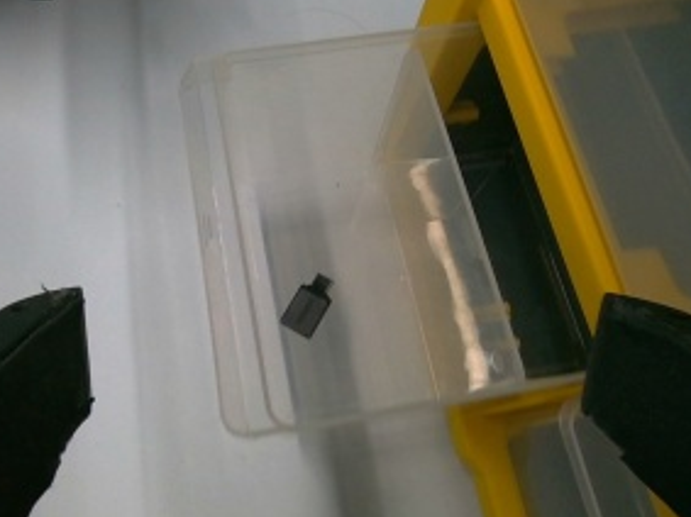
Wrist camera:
the surface at (111, 59) camera depth: 11.1 inches
the surface at (213, 420) camera depth: 8.8 inches
the surface at (40, 89) camera depth: 10.6 inches
